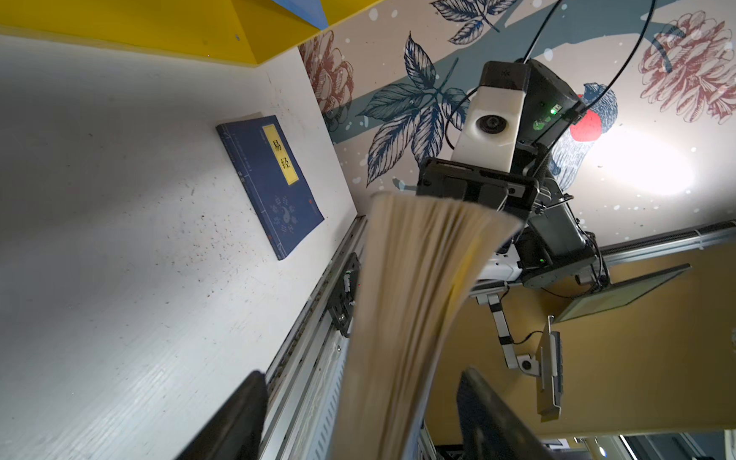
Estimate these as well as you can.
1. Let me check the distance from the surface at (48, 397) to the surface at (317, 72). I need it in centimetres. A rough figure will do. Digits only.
77
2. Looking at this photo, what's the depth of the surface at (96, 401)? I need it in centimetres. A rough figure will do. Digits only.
19
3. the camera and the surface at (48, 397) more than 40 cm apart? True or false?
false
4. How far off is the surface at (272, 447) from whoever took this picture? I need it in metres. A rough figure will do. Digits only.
0.32
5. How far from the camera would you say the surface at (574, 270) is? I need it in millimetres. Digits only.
476
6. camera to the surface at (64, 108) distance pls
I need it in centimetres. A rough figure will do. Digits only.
20
